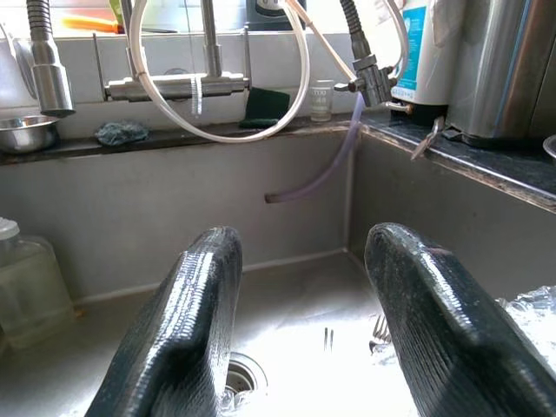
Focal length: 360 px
Work out which of pixel <482, 122> and pixel <40, 276> is closer to the camera. Reply in plain English.
Answer: I'd say pixel <482, 122>.
Can you tell how far pixel <62, 182> is from the camera? Reply in plain English.
Answer: 44.9cm, roughly.
Find the distance between pixel <330, 208> and the camera. Reply in plain English.
Answer: About 58.4cm from the camera.
What's the camera depth reading for pixel <422, 348>? Reply in plain English.
Answer: About 6.8cm.
